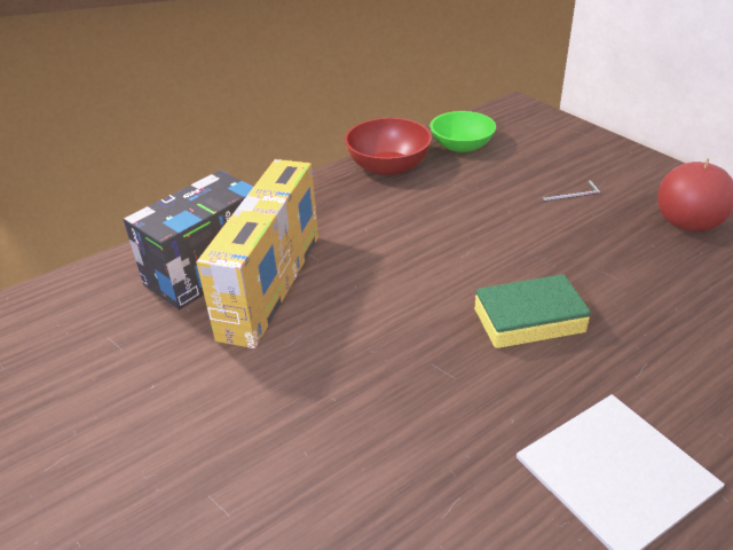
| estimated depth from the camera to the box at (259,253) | 59.0 centimeters |
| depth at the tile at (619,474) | 49.3 centimeters |
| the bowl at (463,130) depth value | 90.8 centimeters |
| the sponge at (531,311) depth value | 60.1 centimeters |
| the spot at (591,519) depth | 46.6 centimeters |
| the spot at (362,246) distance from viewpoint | 72.7 centimeters |
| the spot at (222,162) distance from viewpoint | 227.7 centimeters |
